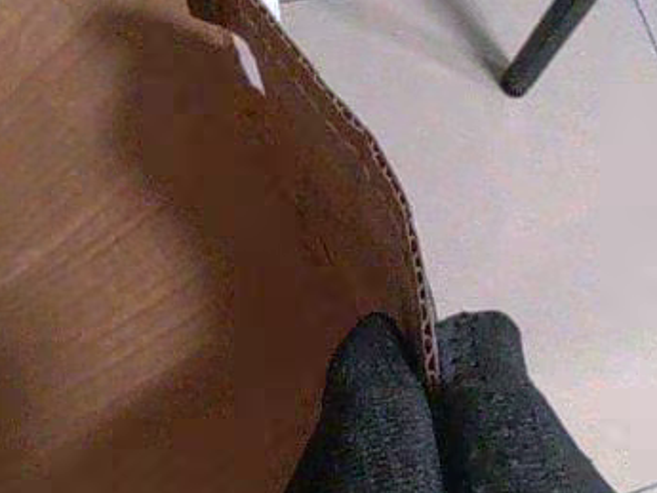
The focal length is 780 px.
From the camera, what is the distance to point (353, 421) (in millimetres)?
68

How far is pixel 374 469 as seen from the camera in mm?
62

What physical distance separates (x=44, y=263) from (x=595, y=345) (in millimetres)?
627

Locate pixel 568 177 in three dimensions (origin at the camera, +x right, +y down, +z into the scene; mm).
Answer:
(245, -70, 786)

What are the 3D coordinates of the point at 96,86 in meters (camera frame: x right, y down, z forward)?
(-0.063, -0.043, 0.217)

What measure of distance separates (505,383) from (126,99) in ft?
0.53

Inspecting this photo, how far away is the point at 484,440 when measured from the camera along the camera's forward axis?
65 millimetres

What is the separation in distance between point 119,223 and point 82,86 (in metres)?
0.05

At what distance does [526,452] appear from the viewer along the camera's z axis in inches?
2.51

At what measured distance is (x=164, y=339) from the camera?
18.0cm

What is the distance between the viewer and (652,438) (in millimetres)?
716

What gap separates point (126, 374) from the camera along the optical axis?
0.19 m

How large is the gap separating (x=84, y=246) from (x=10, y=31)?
0.256 ft

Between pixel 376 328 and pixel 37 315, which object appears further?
pixel 37 315

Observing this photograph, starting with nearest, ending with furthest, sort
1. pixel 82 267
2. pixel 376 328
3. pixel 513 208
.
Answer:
pixel 376 328
pixel 82 267
pixel 513 208

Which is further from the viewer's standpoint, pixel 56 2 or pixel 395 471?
pixel 56 2

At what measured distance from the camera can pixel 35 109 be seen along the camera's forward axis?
231 millimetres

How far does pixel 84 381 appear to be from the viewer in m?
0.20

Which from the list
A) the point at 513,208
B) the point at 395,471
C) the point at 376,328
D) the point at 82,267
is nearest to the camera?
the point at 395,471

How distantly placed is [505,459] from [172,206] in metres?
0.14

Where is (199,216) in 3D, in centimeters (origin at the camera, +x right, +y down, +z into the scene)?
(-3.0, -0.7, 18.2)

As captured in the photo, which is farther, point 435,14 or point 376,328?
point 435,14
